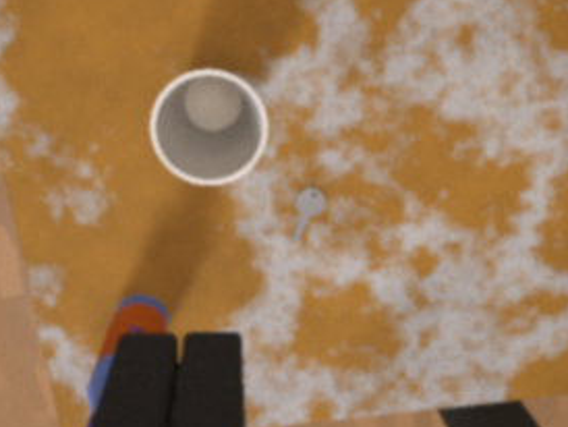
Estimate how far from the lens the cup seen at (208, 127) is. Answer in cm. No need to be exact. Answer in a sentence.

From the lens, the cup seen at (208, 127) is about 48 cm away.

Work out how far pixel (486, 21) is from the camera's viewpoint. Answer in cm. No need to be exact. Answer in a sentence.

The scene depth at pixel (486, 21) is 48 cm.

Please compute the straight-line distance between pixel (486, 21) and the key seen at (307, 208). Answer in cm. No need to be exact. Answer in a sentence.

Pixel (486, 21) and the key seen at (307, 208) are 20 cm apart.

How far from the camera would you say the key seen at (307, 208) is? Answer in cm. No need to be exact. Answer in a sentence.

The distance from the camera to the key seen at (307, 208) comes out to 51 cm.

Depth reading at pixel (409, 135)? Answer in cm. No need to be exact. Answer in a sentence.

Pixel (409, 135) sits 50 cm from the camera.

